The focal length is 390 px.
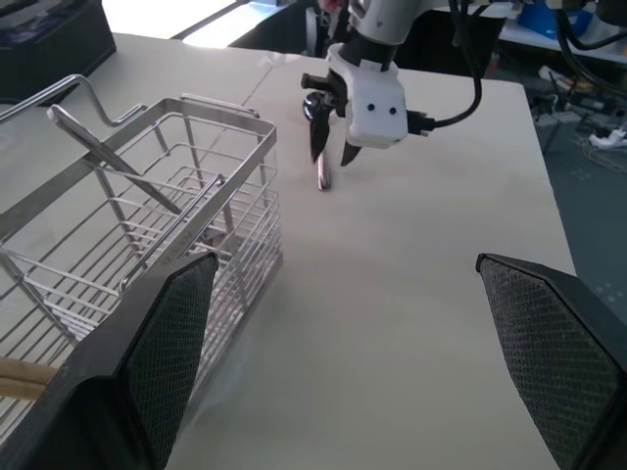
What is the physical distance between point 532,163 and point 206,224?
41.6cm

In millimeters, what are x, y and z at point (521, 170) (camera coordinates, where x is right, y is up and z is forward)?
(239, 78, 442)

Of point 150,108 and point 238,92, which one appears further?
point 238,92

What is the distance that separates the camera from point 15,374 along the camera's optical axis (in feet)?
0.51

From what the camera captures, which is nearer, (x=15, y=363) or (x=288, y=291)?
(x=15, y=363)

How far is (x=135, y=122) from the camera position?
234 mm

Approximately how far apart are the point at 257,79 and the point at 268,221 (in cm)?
38.4

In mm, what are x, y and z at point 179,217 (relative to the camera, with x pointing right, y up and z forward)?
(-59, 9, 169)

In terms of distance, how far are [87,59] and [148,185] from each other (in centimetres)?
46.6

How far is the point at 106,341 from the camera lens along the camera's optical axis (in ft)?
0.20

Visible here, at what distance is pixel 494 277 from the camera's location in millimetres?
94

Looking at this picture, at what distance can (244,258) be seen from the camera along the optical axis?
254 millimetres

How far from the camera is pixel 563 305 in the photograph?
6.8cm

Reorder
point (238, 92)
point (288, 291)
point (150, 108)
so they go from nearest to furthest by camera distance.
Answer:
1. point (150, 108)
2. point (288, 291)
3. point (238, 92)

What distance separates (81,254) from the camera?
1.053 ft

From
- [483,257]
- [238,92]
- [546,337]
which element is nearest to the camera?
[546,337]

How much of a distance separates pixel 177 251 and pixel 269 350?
0.14 meters

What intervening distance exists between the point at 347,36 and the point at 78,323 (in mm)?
289

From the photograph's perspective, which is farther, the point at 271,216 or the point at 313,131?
the point at 313,131

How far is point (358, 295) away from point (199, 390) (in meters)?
0.14

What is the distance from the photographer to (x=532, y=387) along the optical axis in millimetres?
79

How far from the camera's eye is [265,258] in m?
0.29

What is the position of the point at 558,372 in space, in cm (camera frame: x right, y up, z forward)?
(4.5, -2.5, 7.0)
